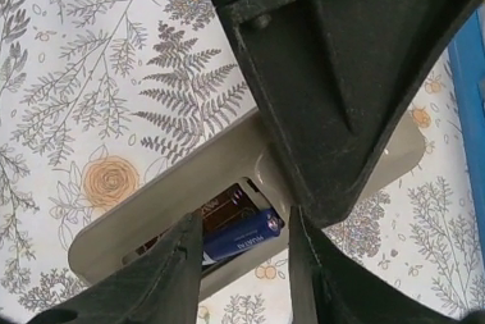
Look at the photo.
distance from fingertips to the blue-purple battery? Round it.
Distance from the claw tips to the blue-purple battery is estimated at 1 in.
